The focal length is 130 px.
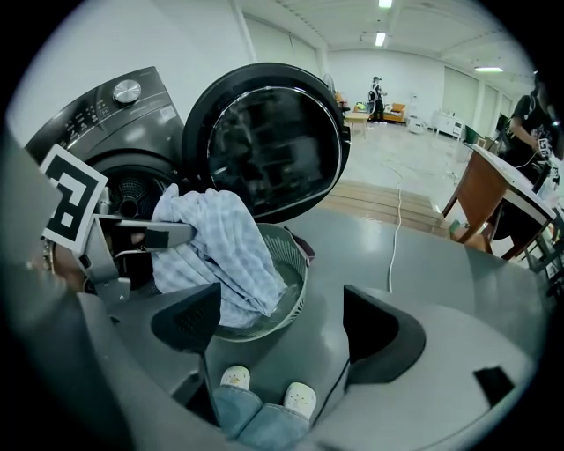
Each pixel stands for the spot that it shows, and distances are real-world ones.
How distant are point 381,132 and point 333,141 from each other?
3.966 meters

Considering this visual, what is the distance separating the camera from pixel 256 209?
0.371 metres

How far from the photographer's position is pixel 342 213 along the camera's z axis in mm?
759

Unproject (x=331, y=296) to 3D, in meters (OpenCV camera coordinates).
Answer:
(0.204, 0.297, 0.479)

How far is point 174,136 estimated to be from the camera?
254 millimetres

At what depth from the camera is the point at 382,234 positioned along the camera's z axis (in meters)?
0.591

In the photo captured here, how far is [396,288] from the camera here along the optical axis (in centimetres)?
41.3

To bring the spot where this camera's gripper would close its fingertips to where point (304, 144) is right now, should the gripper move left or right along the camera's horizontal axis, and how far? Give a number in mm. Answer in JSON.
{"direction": "right", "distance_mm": 66}

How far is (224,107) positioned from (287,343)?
0.718m

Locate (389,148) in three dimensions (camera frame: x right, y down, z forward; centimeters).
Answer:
(201.0, -139.9, 188.1)

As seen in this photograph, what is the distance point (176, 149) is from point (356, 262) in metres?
0.774

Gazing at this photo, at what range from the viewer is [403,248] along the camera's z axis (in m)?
0.509

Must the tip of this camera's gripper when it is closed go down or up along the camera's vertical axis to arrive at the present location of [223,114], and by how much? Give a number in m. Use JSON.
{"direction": "up", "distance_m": 0.271}

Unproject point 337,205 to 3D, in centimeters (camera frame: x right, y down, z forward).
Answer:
(41.6, -13.1, 94.7)

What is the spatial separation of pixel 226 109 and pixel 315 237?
0.643 metres

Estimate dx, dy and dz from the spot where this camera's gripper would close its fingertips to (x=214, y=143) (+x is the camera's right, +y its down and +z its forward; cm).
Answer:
(-13.5, -22.4, 13.4)

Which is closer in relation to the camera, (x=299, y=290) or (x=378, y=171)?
(x=299, y=290)

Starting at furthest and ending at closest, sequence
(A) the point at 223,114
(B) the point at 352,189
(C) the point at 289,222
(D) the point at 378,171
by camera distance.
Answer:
(D) the point at 378,171 → (B) the point at 352,189 → (C) the point at 289,222 → (A) the point at 223,114

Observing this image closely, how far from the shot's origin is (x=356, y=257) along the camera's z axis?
560 millimetres

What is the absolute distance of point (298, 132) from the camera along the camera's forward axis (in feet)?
0.933

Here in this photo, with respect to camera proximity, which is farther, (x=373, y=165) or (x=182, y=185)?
(x=373, y=165)

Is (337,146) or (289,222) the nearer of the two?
(337,146)

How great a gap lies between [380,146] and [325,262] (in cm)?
274.0

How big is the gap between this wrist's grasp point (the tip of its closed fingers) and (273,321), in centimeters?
50.2

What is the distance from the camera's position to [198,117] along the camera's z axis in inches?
8.09

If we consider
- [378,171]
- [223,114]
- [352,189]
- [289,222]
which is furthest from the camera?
[378,171]

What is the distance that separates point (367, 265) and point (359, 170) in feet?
4.927
